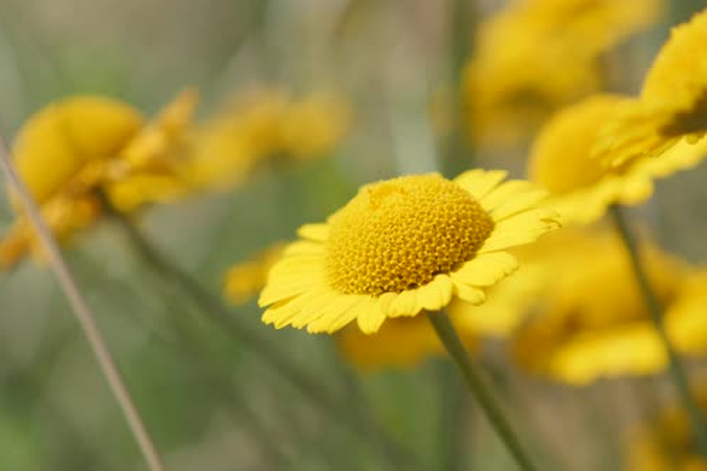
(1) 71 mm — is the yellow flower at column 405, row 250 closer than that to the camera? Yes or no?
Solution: no
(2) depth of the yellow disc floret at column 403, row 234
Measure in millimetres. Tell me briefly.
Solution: Roughly 157 mm from the viewpoint.
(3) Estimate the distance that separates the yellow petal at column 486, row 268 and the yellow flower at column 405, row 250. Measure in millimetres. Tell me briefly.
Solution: Straight line: 10 mm.
